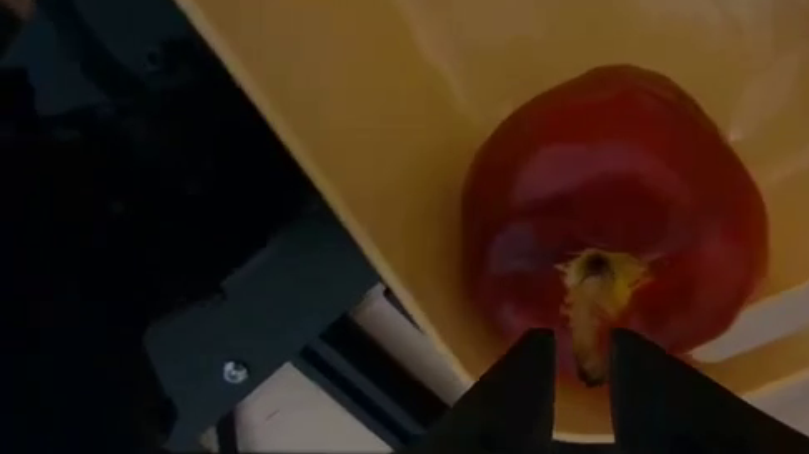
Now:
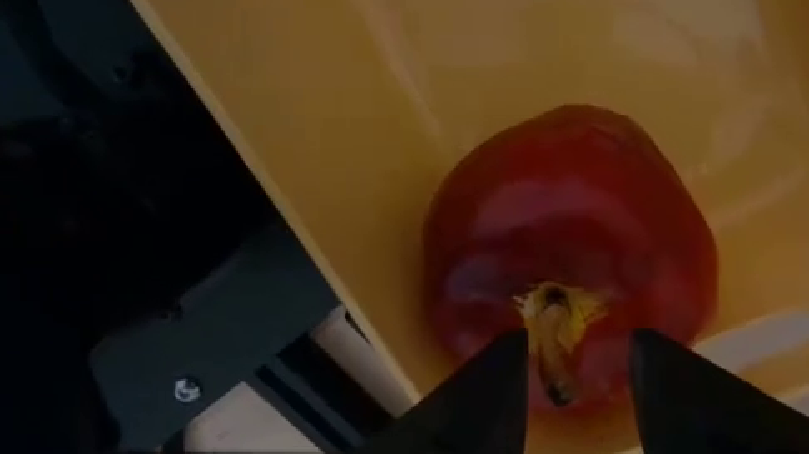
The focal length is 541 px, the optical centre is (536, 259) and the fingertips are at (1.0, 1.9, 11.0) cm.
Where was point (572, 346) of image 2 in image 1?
[616, 312]
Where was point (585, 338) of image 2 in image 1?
[630, 304]
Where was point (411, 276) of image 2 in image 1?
[450, 251]
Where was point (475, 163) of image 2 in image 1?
[511, 130]
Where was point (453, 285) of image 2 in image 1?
[494, 256]
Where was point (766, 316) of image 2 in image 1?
out of view
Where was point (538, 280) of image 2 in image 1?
[581, 247]
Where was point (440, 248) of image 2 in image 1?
[479, 220]
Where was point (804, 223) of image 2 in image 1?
out of view
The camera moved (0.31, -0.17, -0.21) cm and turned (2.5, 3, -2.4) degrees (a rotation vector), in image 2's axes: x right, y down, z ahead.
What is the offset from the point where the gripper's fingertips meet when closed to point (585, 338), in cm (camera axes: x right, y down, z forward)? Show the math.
Match in image 1: (630, 304)
Lens distortion: small
With the camera's turn undone = (630, 304) rotated by (-2.5, -3, 2.4) degrees = (599, 331)
Shift in x = 599 - 585 = 14 px
Pixels from centre = 599 - 536 = 63 px
Depth = (focal length * move right - pixels from centre * move ahead) / shift = (541 * 0.31 - 63 * (-0.21)) / 14 = (167.71 - (-13.23)) / 14 = 180.94 / 14 = 12.9 cm
Right of the camera = (x - centre x) * depth / focal length = (585 - 536) * 12.9 / 541 = 1.2 cm
Down from the camera = (y - centre y) * depth / focal length = (338 - 259) * 12.9 / 541 = 1.9 cm
Offset = (right, down, depth) - fingertips = (1.2, 1.9, 12.9) - (1.0, 1.9, 11.0) = (0.2, 0.0, 1.9) cm
Between the fingers? no
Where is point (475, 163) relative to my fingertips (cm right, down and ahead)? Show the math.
Match in image 1: (511, 130)
Lens distortion: small, but there's too little parallax to triangulate reliably
Depth ≈ 12.2 cm
Right of the camera = (x - centre x) * depth / focal length = (475 - 536) * 12.2 / 541 = -1.4 cm
Down from the camera = (y - centre y) * depth / focal length = (163 - 259) * 12.2 / 541 = -2.2 cm
Offset = (right, down, depth) - fingertips = (-1.4, -2.2, 12.2) - (1.0, 1.9, 11.0) = (-2.4, -4.1, 1.2) cm
Between the fingers? no
